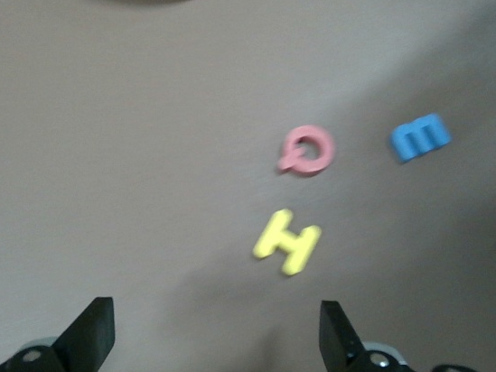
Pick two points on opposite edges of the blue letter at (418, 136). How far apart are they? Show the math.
Real size: about 2.4 cm
Edge pixels: (412, 121), (426, 153)
Apparent size = sqrt((426 - 412)^2 + (153 - 121)^2) = 35 px
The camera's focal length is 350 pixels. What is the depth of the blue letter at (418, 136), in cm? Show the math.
Depth = focal length * real size / apparent size = 350 * 2.4 / 35 = 24.0 cm
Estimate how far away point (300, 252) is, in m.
0.212
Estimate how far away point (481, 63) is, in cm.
26.4
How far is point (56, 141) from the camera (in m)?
0.231
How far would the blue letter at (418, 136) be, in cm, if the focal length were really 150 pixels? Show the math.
Depth = focal length * real size / apparent size = 150 * 2.4 / 35 = 10.3 cm
